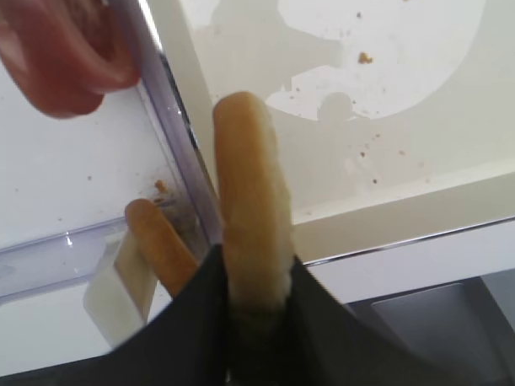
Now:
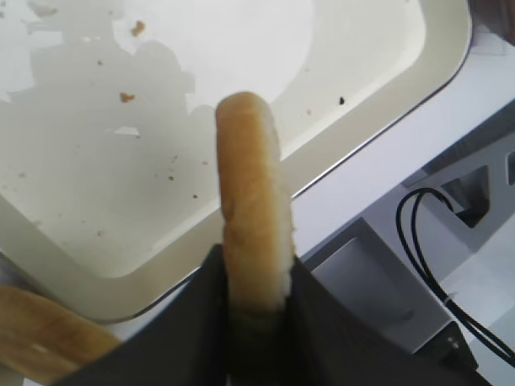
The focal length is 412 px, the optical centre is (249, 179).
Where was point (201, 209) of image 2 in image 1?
[374, 196]
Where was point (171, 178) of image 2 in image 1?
[363, 154]
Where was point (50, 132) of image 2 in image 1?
[282, 68]
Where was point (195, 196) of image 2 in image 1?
[374, 181]
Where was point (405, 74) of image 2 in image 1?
out of view
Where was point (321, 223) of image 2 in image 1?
[478, 260]
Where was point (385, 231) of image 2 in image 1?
[500, 291]
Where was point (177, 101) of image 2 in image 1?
[410, 81]
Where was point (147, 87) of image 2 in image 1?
[390, 56]
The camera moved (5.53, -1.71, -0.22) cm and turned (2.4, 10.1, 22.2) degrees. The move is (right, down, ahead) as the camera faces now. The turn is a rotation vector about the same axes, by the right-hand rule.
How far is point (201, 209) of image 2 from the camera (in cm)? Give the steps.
Match in image 1: (374, 196)
Lens distortion: small
Without the rotation = (374, 196) rotated by (-2.4, -10.1, -22.2) degrees = (300, 179)
Disparity in x = 300 - 201 = 99 px
Pixels from centre = 300 - 249 = 51 px
Depth = (focal length * move right - pixels from centre * move ahead) / disparity = (412 * 5.53 - 51 * (-0.22)) / 99 = (2278.36 - (-11.22)) / 99 = 2289.58 / 99 = 23.1 cm
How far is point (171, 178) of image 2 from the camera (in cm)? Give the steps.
Match in image 1: (363, 154)
Lens distortion: small
Without the rotation = (363, 154) rotated by (-2.4, -10.1, -22.2) degrees = (275, 145)
Disparity in x = 275 - 171 = 104 px
Pixels from centre = 275 - 249 = 26 px
Depth = (focal length * move right - pixels from centre * move ahead) / disparity = (412 * 5.53 - 26 * (-0.22)) / 104 = (2278.36 - (-5.72)) / 104 = 2284.08 / 104 = 22.0 cm
